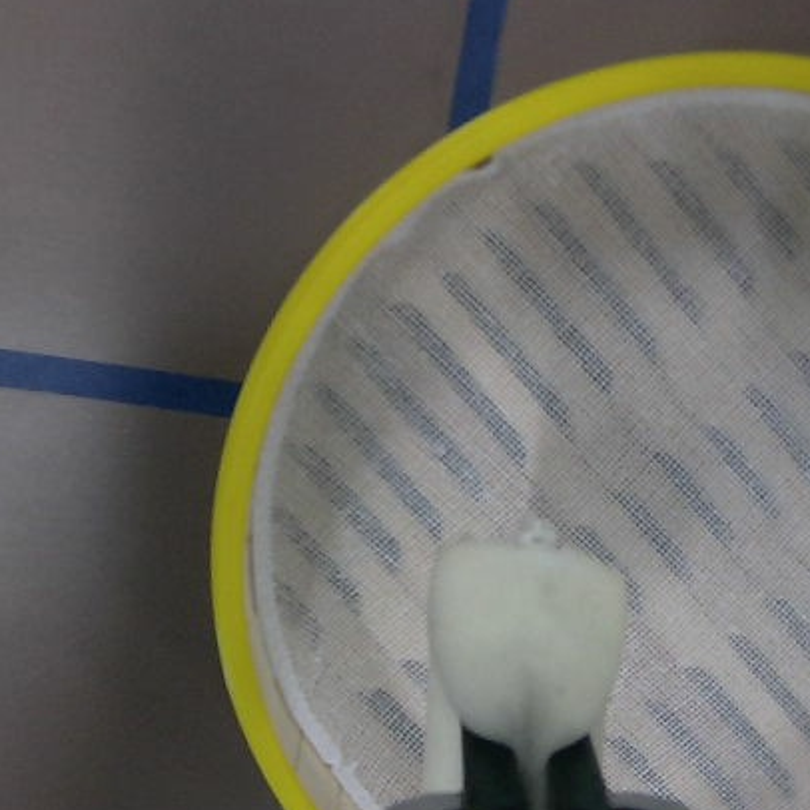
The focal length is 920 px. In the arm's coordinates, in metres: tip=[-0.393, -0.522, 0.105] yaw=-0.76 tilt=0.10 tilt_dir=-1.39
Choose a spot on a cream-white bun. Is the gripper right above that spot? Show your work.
Cream-white bun: at (527, 621)
Going straight down, the gripper lands at: (464, 571)
Offset right in the picture ~ 0.000 m
Offset up in the picture ~ 0.028 m, ignoring height (the point only appears below the landing spot because of the viewpoint)
Picture right, in the arm's axes = (cos(yaw), sin(yaw)) = (cos(-0.76), sin(-0.76)) = (0.725, -0.689)
Picture up, in the arm's axes = (-sin(yaw), cos(yaw)) = (0.689, 0.725)
Move = offset right * picture right + offset up * picture up = 0.000 * (0.725, -0.689) + 0.028 * (0.689, 0.725) = (0.019, 0.020) m
Goal = tip + move = (-0.393, -0.522) + (0.019, 0.020) = (-0.374, -0.502) m
Distance to move = sqrt(0.019**2 + 0.020**2) = 0.028 m
Lined up (within 0.02 m)? 0.028 >= 0.02, so no
